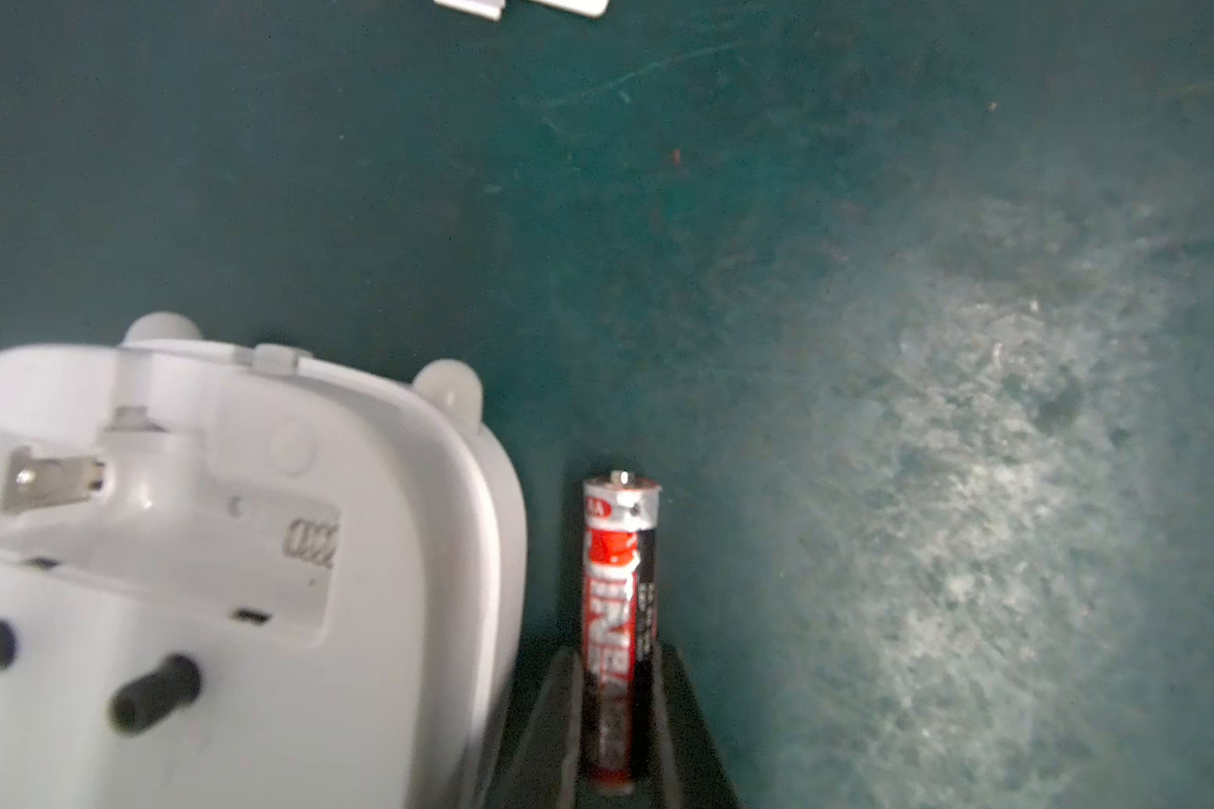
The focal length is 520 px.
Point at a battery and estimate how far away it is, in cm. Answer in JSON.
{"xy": [620, 608], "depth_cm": 8.4}
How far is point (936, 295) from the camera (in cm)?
9.0
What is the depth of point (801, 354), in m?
0.092
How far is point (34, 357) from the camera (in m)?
0.079
